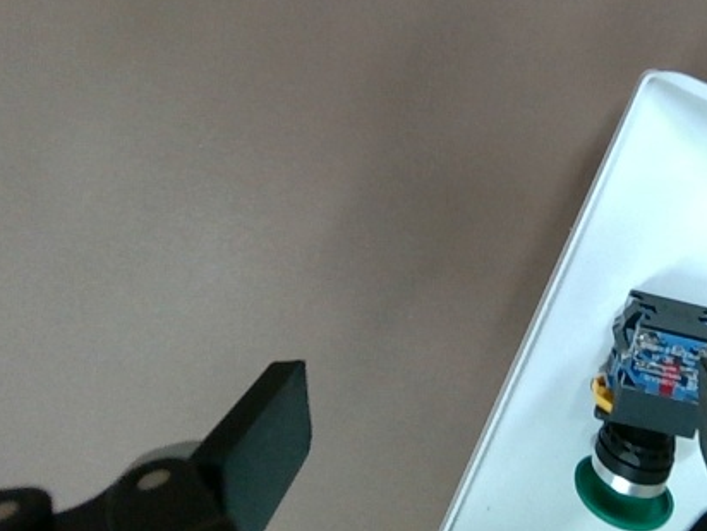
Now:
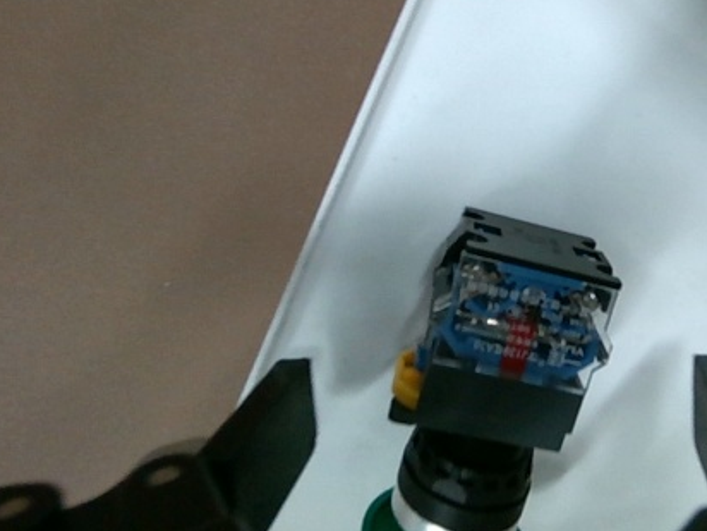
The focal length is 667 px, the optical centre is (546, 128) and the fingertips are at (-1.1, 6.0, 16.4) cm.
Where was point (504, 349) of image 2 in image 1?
[661, 380]
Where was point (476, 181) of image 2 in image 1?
[636, 275]
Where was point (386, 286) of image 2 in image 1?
[588, 337]
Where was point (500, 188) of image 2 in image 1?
[651, 278]
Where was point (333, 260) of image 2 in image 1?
[556, 321]
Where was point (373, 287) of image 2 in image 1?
[581, 338]
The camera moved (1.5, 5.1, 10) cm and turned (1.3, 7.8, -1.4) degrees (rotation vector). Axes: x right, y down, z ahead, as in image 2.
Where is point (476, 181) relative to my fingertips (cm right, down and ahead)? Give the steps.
Match in image 1: (636, 275)
Lens distortion: small
With the camera's turn undone = (636, 275) rotated by (-1.3, -7.8, 1.4) degrees = (541, 291)
Parallax in y = 291 - 181 = 110 px
Pixels from centre = 291 - 128 = 163 px
Depth = (focal length * move down - pixels from centre * move ahead) / parallax = (667 * 5.1 - 163 * 10) / 110 = (3401.7 - 1630) / 110 = 1771.7 / 110 = 16.1 cm
Right of the camera = (x - centre x) * depth / focal length = (476 - 546) * 16.1 / 667 = -1.7 cm
Down from the camera = (y - centre y) * depth / focal length = (181 - 128) * 16.1 / 667 = 1.3 cm
From the fingertips = (right, down, depth) - fingertips = (-1.7, 1.3, 16.1) - (-1.1, 6.0, 16.4) = (-0.6, -4.7, -0.3) cm
Between the fingers? no
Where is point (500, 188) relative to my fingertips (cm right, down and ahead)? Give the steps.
Match in image 1: (651, 278)
Lens distortion: small
With the camera's turn undone = (651, 278) rotated by (-1.3, -7.8, 1.4) degrees = (556, 294)
Parallax in y = 294 - 188 = 106 px
Pixels from centre = 294 - 128 = 166 px
Depth = (focal length * move down - pixels from centre * move ahead) / parallax = (667 * 5.1 - 166 * 10) / 106 = (3401.7 - 1660) / 106 = 1741.7 / 106 = 16.4 cm
Right of the camera = (x - centre x) * depth / focal length = (500 - 546) * 16.4 / 667 = -1.1 cm
Down from the camera = (y - centre y) * depth / focal length = (188 - 128) * 16.4 / 667 = 1.5 cm
From the fingertips = (right, down, depth) - fingertips = (-1.1, 1.5, 16.4) - (-1.1, 6.0, 16.4) = (0.0, -4.5, 0.0) cm
Between the fingers? no
